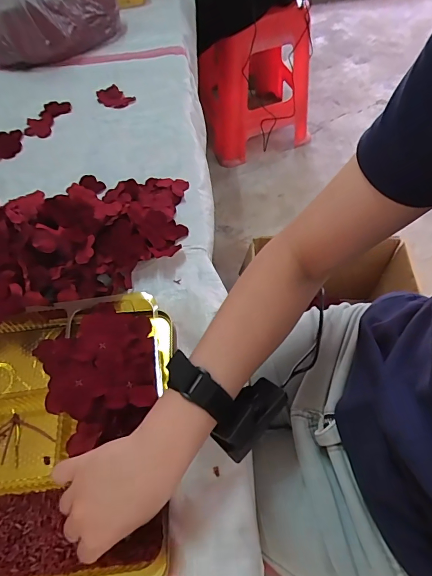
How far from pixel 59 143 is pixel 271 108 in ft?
3.088

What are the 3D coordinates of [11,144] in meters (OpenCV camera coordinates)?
(-0.348, -0.244, 0.638)

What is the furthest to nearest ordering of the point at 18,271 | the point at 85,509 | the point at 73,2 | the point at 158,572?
the point at 73,2, the point at 18,271, the point at 158,572, the point at 85,509

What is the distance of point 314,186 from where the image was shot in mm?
1400

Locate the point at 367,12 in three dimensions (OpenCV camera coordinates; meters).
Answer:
(0.823, -1.498, 2.042)

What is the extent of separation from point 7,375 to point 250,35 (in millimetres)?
1227

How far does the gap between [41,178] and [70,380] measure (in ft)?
1.220

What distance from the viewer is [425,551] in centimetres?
28.6

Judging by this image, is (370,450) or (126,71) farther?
(126,71)

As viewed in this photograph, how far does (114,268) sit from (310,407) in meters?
0.279

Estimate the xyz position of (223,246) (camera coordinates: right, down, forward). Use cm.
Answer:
(2.7, -14.3, 128.2)

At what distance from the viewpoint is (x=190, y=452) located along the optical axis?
0.294 metres

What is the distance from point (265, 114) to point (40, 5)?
2.692ft

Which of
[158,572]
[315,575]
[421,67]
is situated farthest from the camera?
[315,575]

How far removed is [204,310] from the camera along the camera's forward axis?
433 millimetres

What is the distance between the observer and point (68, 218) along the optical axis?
0.466m

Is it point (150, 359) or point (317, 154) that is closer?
point (150, 359)

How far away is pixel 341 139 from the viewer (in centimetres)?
155.6

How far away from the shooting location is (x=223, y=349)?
0.994ft

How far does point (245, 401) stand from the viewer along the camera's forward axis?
315mm

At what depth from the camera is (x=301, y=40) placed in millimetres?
1177

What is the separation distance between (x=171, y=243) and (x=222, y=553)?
1.139 feet

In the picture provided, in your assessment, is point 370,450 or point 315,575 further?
point 315,575
